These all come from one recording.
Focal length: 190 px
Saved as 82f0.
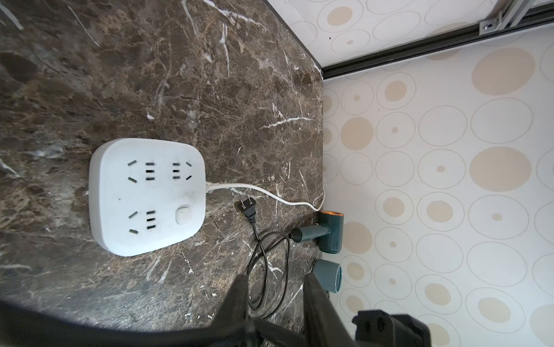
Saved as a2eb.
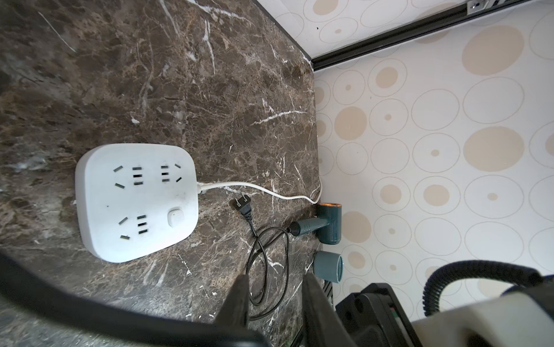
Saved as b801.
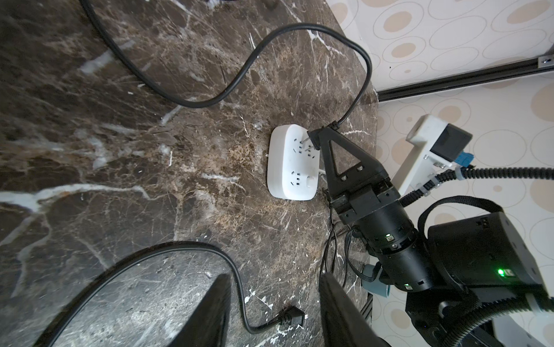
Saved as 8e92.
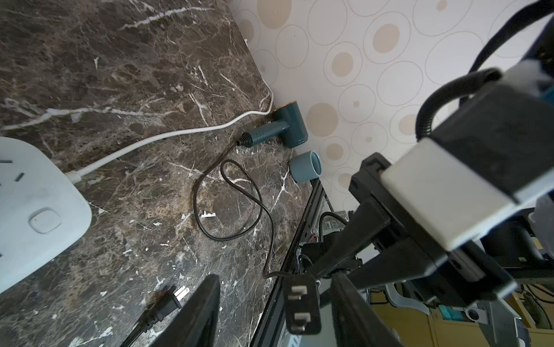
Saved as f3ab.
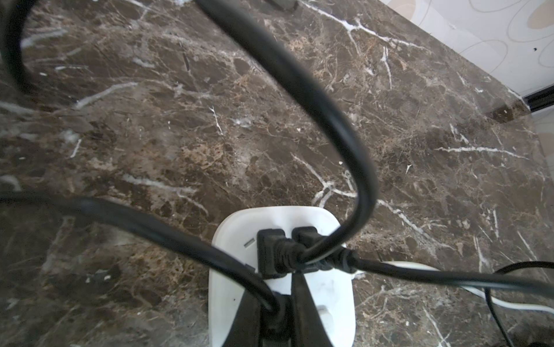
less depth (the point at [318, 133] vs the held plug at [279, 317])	The held plug at [279, 317].
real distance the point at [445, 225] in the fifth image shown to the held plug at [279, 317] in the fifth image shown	27.0 cm.
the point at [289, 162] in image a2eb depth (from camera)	48.4 cm.
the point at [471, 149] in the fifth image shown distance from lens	30.9 cm.
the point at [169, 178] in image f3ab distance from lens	14.1 cm.
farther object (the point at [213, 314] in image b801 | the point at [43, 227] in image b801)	The point at [43, 227] in image b801.
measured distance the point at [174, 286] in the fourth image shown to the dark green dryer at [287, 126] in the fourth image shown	41.4 cm.
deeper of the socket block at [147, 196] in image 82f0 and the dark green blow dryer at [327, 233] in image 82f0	The dark green blow dryer.
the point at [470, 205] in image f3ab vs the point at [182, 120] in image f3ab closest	The point at [182, 120] in image f3ab.
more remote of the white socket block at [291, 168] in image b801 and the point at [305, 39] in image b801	The point at [305, 39] in image b801.
